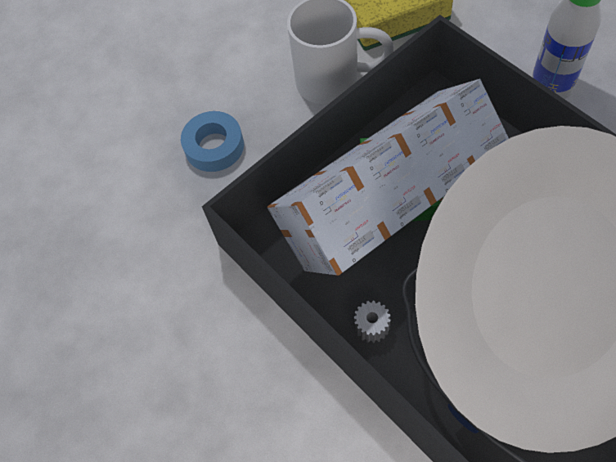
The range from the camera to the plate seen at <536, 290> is 21 inches.
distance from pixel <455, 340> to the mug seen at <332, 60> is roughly 12 inches
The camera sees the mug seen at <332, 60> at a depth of 27 inches.
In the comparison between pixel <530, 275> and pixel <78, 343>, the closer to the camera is pixel <530, 275>.
